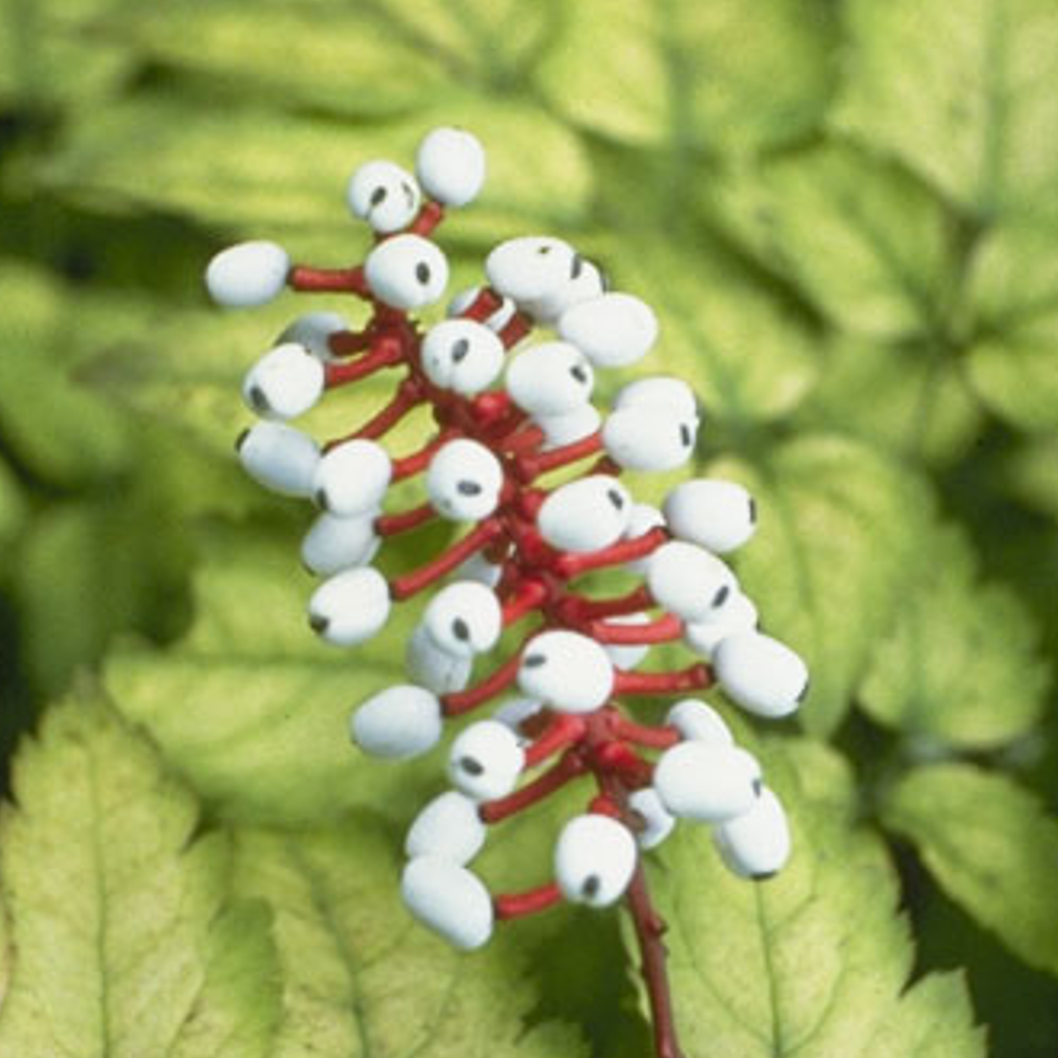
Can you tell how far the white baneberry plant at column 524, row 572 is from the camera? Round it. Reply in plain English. Relative to the camera, the white baneberry plant at column 524, row 572 sits at a depth of 0.33 m.
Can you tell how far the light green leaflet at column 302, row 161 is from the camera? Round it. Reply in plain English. From the viewpoint of this photo, the light green leaflet at column 302, row 161 is 0.44 m away.
